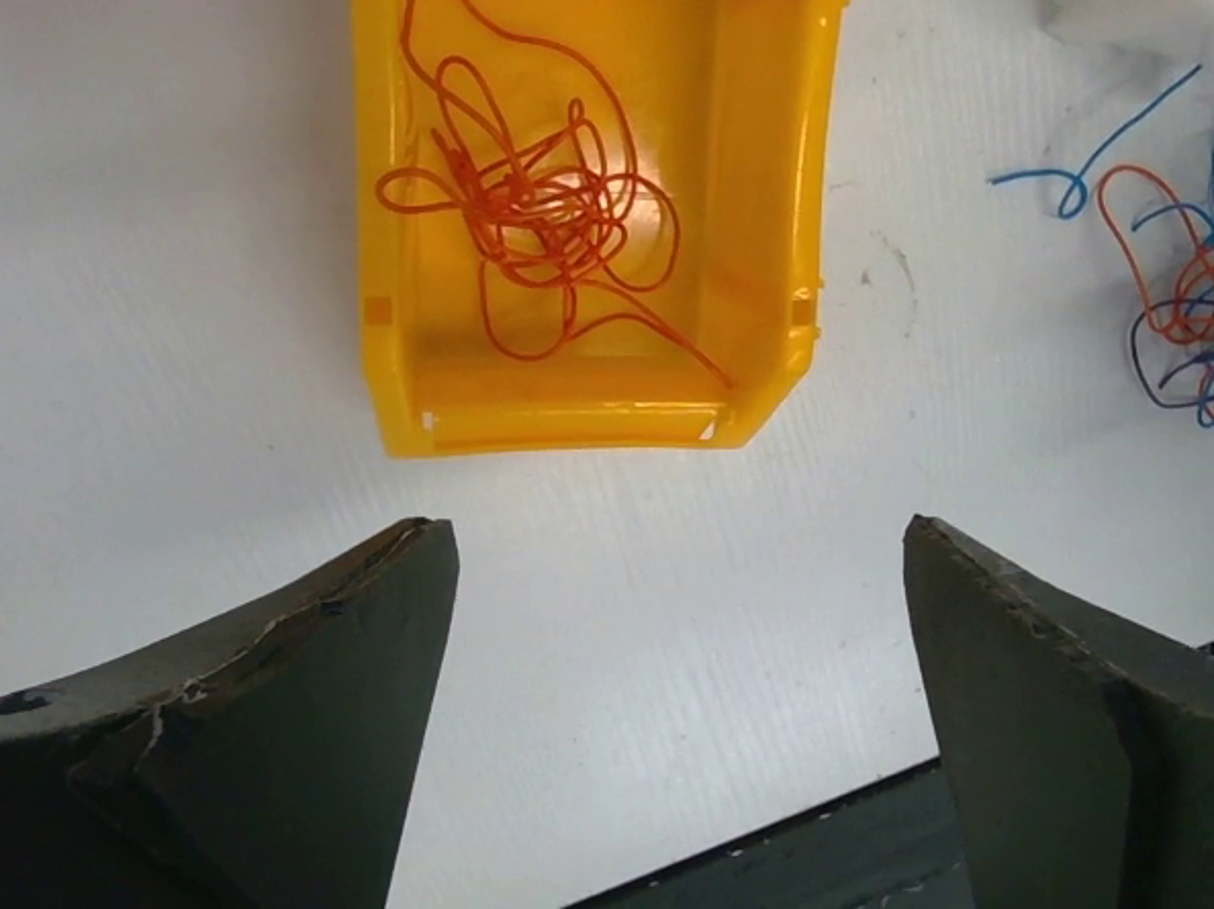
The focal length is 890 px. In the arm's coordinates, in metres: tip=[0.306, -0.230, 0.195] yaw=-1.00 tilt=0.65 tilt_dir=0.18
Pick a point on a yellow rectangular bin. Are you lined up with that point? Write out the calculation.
Yellow rectangular bin: at (593, 86)
Where the gripper would land if lowered straight down: (552, 352)
Offset right in the picture ≈ 0.017 m
Offset up in the picture ≈ 0.084 m
Picture right, in the arm's axes = (cos(yaw), sin(yaw)) = (cos(-1.00), sin(-1.00)) = (0.540, -0.841)
Picture up, in the arm's axes = (-sin(yaw), cos(yaw)) = (0.841, 0.540)
Move = offset right · picture right + offset up · picture up = 0.017 · (0.540, -0.841) + 0.084 · (0.841, 0.540) = (0.080, 0.031) m
New position = tip + move = (0.306, -0.230) + (0.080, 0.031) = (0.386, -0.199) m
Distance to move = √(0.080² + 0.031²) = 0.086 m
Lined up (within 0.02 m)? 0.086 ≥ 0.02, so no
